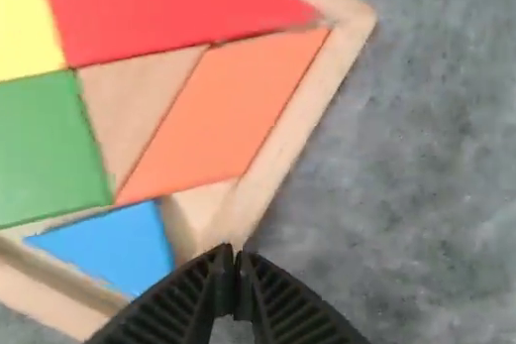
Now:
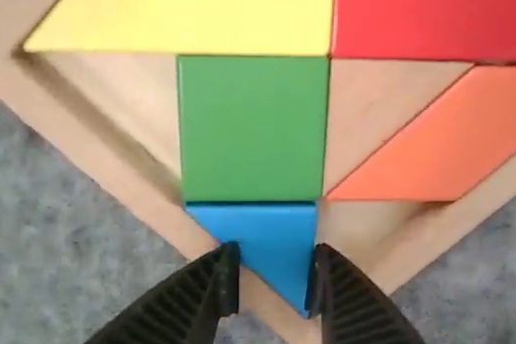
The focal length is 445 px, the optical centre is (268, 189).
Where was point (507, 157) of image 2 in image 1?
[275, 123]
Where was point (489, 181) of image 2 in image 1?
[270, 149]
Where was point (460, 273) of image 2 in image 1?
[300, 247]
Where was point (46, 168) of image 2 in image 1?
out of view
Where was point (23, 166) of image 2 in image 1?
out of view
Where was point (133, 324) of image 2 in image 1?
on the gripper
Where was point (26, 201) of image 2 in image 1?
out of view
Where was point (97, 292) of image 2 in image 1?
out of view
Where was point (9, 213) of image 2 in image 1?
out of view
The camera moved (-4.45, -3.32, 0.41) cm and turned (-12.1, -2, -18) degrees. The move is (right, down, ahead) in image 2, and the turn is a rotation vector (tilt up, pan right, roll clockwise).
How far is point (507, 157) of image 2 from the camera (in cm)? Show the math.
In image 1: (275, 123)
Lens distortion: small
Corrected for the turn = (275, 123) rotated by (12.1, 2, 18) degrees = (328, 32)
Disparity in x = 328 - 507 = -179 px
Pixels from centre = 328 - 268 = 60 px
Depth = (focal length * move right - pixels from centre * move ahead) / disparity = (445 * (-4.45) - 60 * 0.41) / (-179) = (-1980.25 - 24.6) / (-179) = -2004.85 / (-179) = 11.2 cm
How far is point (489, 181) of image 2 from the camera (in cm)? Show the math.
In image 1: (270, 149)
Lens distortion: small
Corrected for the turn = (270, 149) rotated by (12.1, 2, 18) degrees = (314, 58)
Disparity in x = 314 - 489 = -175 px
Pixels from centre = 314 - 268 = 46 px
Depth = (focal length * move right - pixels from centre * move ahead) / disparity = (445 * (-4.45) - 46 * 0.41) / (-175) = (-1980.25 - 18.86) / (-175) = -1999.11 / (-175) = 11.4 cm
